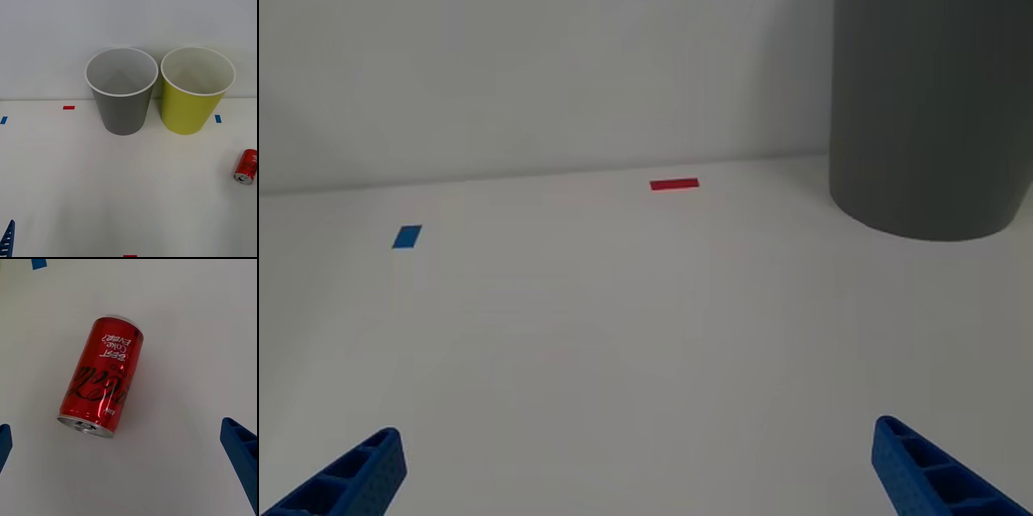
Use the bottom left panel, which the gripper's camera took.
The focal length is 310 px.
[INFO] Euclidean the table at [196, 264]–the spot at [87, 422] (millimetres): 242
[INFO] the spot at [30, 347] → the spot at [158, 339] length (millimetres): 142
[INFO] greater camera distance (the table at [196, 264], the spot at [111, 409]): table at [196, 264]
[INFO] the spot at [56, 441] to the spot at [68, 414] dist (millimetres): 55
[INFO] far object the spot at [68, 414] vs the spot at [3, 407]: spot at [3, 407]
